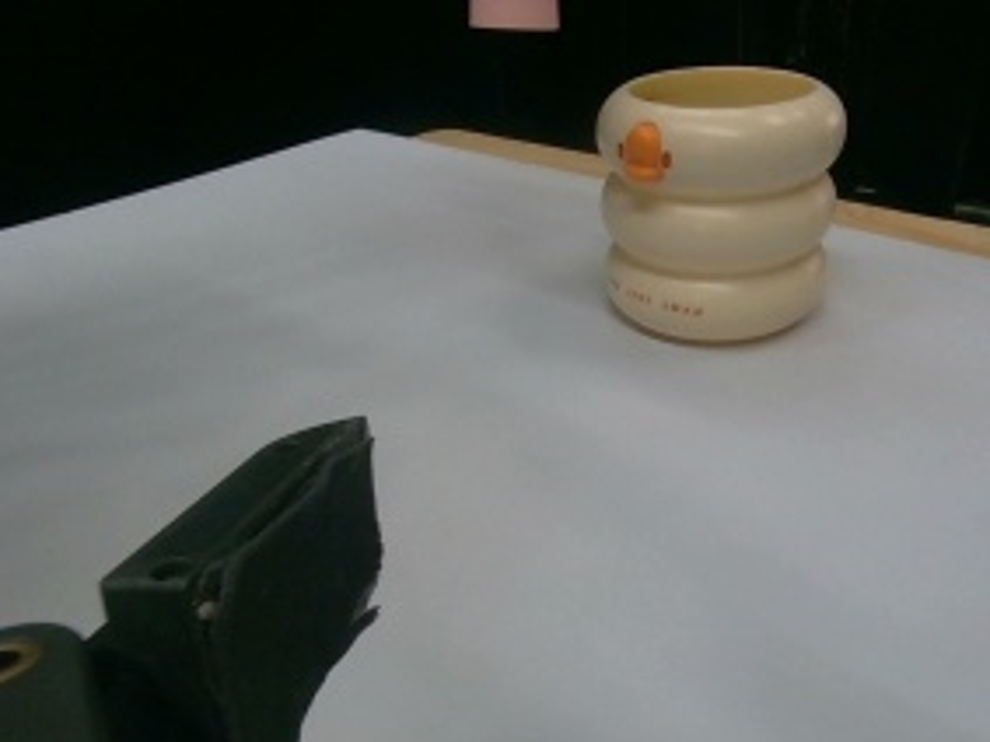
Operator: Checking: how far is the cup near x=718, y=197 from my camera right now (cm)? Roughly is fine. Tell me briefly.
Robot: The depth of the cup near x=718, y=197 is 29 cm.
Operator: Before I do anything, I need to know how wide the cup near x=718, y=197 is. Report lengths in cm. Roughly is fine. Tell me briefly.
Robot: The breadth of the cup near x=718, y=197 is about 9 cm.
